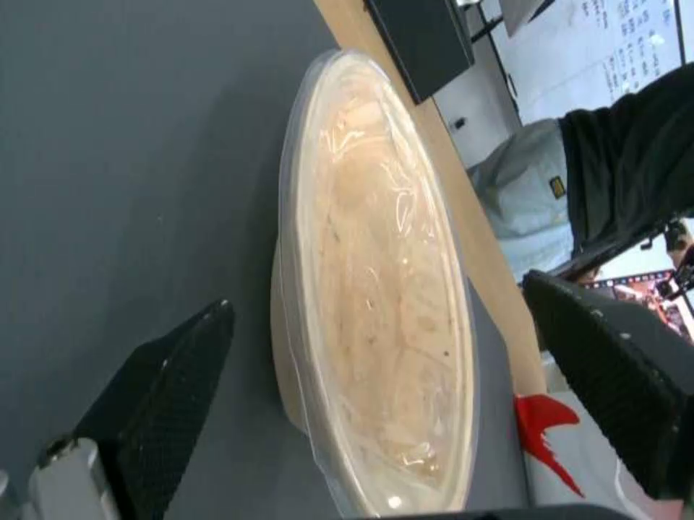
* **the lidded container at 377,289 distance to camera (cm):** 22.2
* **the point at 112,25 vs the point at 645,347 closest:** point at 645,347
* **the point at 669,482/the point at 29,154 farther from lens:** point at 29,154
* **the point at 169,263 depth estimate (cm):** 15.7
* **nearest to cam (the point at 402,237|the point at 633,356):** point at 633,356
